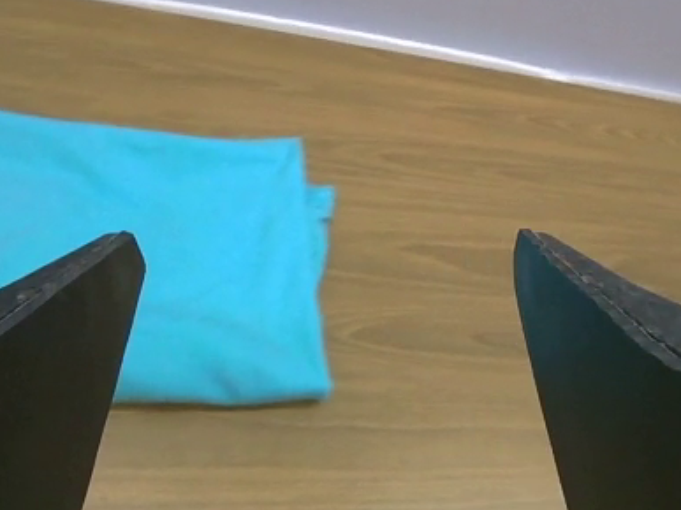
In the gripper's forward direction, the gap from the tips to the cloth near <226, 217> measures 205 mm.
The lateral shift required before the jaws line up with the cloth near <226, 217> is 85 mm to the left.
